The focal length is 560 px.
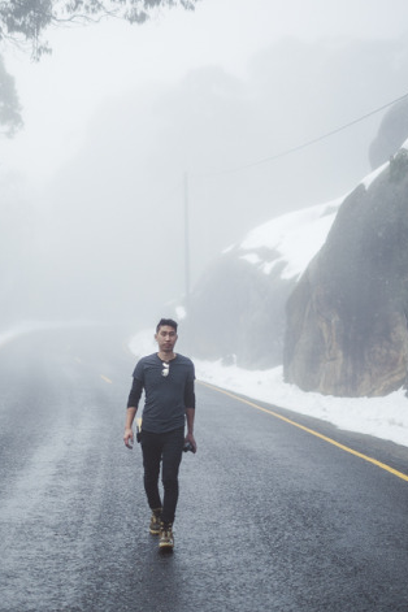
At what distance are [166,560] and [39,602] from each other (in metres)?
1.11

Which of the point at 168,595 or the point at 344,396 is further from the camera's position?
the point at 344,396

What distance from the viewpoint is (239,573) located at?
4076mm

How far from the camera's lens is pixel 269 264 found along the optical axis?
29.3 m

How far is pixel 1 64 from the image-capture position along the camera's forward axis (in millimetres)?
22082

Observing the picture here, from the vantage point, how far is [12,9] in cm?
1350

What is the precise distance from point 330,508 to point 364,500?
526 millimetres

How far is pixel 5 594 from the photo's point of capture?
359 cm

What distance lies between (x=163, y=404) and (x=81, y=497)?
187cm

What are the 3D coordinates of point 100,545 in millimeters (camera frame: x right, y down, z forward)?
(-865, 1997, 4550)

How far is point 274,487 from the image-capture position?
650 centimetres

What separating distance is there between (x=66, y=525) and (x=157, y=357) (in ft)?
5.76

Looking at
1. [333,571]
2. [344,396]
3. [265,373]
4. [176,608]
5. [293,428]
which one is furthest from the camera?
[265,373]

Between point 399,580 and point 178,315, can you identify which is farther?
point 178,315

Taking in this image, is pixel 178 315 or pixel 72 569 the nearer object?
pixel 72 569

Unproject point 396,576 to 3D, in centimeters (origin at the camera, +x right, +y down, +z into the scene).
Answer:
(140, 197, 411)

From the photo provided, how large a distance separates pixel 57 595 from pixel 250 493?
9.95ft

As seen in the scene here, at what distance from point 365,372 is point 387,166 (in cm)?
649

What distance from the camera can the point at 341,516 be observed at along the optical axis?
18.0ft

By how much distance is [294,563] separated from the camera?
4297 millimetres

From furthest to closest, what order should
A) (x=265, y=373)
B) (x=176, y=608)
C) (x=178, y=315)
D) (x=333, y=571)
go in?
1. (x=178, y=315)
2. (x=265, y=373)
3. (x=333, y=571)
4. (x=176, y=608)

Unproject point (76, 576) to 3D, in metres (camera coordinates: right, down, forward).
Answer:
(-0.92, 1.95, 3.91)

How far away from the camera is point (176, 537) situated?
4.85 m
